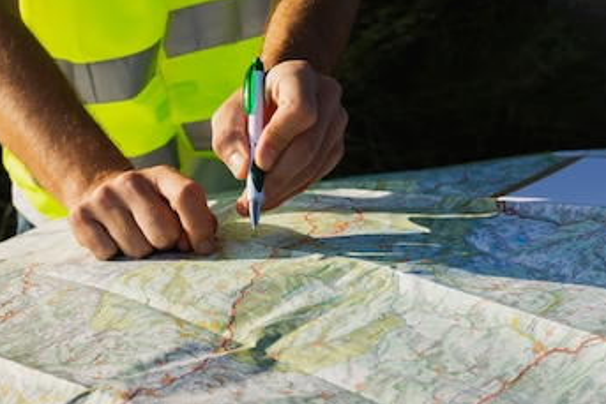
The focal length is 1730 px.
Tip to tip, the ballpoint pen measures about 0.13 meters.
